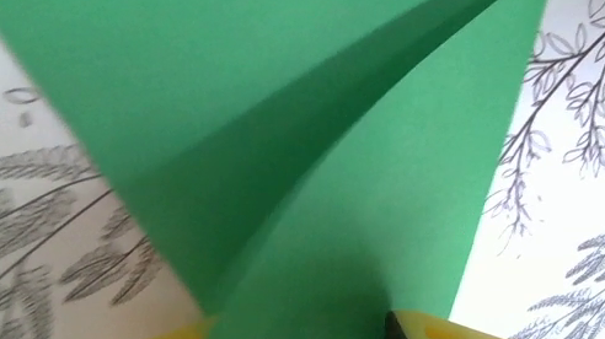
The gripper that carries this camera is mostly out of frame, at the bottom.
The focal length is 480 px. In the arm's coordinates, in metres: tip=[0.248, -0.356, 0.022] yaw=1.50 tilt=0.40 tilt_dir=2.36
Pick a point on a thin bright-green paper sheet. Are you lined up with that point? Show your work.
Thin bright-green paper sheet: at (280, 48)
Going straight down, the gripper lands at: (320, 331)
Offset right in the picture ≈ -0.006 m
Offset up in the picture ≈ 0.055 m
Picture right, in the arm's axes = (cos(yaw), sin(yaw)) = (cos(1.50), sin(1.50)) = (0.071, 0.997)
Picture up, in the arm's axes = (-sin(yaw), cos(yaw)) = (-0.997, 0.071)
Move = offset right × picture right + offset up × picture up = -0.006 × (0.071, 0.997) + 0.055 × (-0.997, 0.071) = (-0.055, -0.002) m
New position = tip + move = (0.248, -0.356) + (-0.055, -0.002) = (0.193, -0.358) m
Length of the move = √((-0.055)² + (-0.002)²) = 0.055 m
Lined up (within 0.02 m)? 0.055 ≥ 0.02, so no
